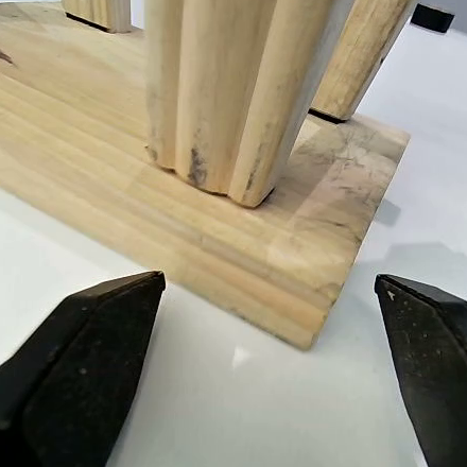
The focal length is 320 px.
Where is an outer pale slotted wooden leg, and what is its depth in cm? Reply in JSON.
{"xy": [99, 1], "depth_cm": 21.0}
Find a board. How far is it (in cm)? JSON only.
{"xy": [41, 113], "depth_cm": 12.5}
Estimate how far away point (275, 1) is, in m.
0.08
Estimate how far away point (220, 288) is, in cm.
10.4
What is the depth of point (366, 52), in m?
0.18
